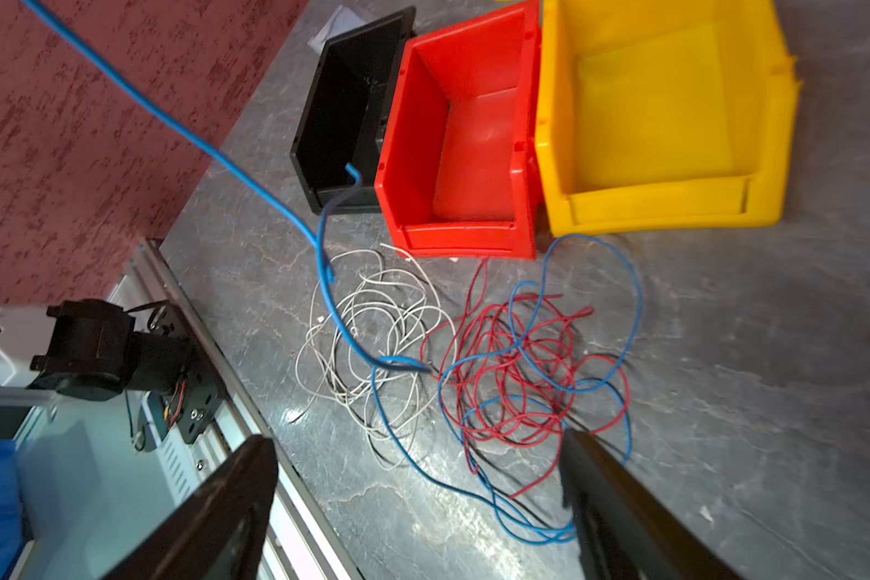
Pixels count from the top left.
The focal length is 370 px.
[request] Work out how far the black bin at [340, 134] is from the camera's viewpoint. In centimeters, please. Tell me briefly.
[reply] I'd estimate 42.8 cm.
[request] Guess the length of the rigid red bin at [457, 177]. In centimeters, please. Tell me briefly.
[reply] About 18.2 cm.
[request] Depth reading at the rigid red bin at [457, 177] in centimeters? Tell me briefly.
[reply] I'd estimate 35.7 cm.
